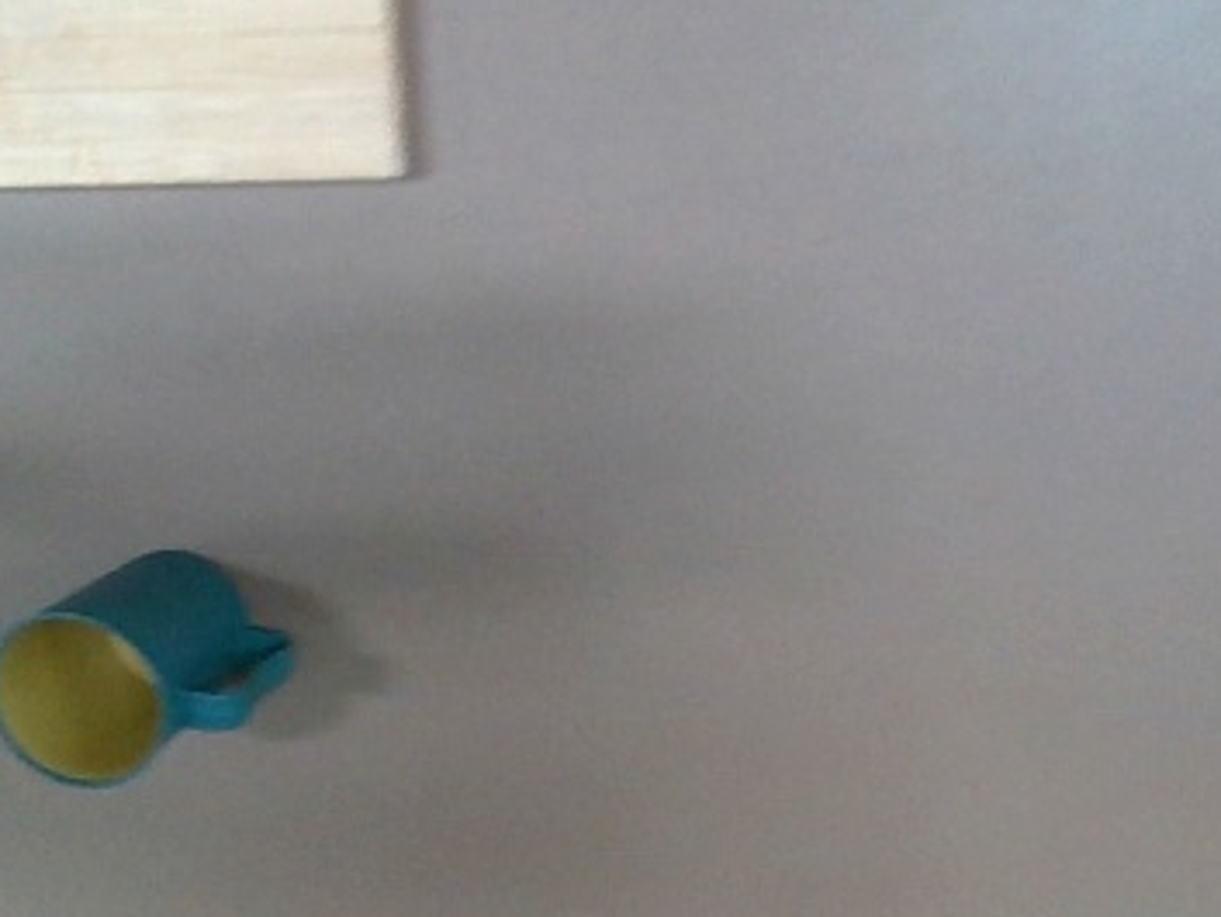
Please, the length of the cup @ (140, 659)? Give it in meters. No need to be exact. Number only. 0.12
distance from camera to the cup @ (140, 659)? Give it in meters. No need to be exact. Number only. 0.56
